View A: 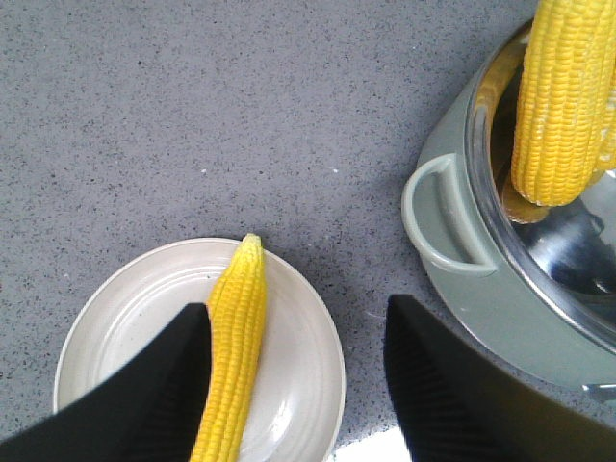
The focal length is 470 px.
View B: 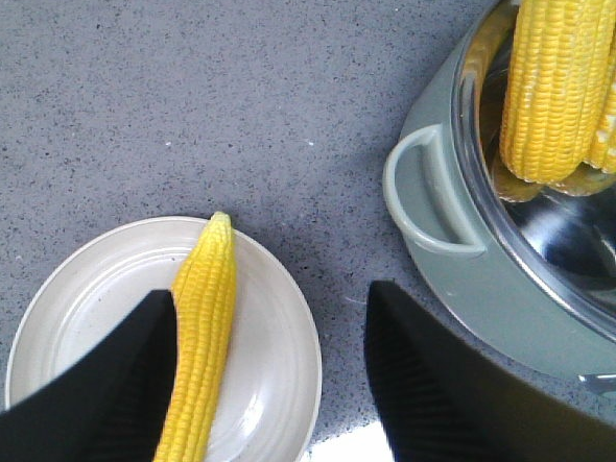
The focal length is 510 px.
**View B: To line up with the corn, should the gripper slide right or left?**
Right.

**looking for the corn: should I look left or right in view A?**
Right.

